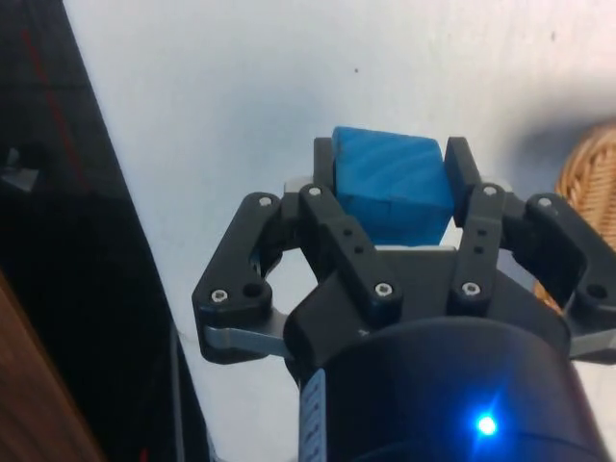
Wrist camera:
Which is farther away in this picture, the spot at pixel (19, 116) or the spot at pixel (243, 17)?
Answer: The spot at pixel (19, 116) is further away.
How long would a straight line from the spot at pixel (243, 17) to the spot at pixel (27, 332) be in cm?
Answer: 49.9 cm or so.
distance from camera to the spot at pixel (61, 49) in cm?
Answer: About 125.6 cm from the camera.
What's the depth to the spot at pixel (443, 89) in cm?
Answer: 36.8 cm or so.
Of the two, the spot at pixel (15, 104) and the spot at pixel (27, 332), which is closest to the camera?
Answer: the spot at pixel (27, 332)
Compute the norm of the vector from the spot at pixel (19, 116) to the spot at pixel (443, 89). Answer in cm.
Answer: Just about 129.7 cm.
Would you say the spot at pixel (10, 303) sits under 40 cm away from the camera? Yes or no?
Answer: No.
